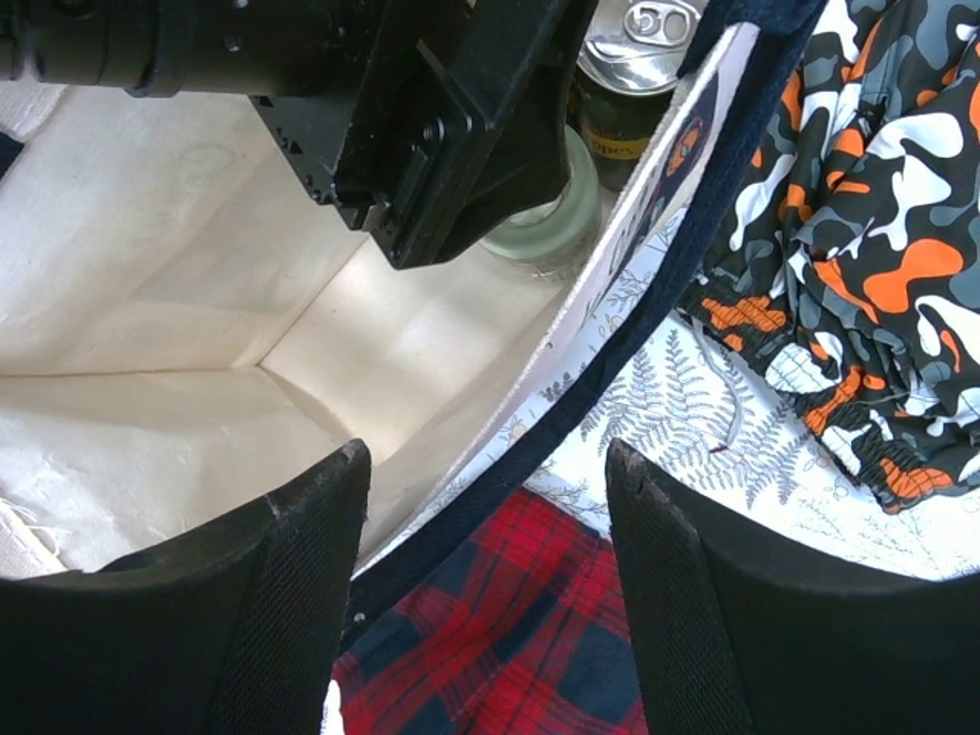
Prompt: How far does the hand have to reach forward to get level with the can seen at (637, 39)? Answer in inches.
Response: 6.1 in

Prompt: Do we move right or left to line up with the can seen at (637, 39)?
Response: right

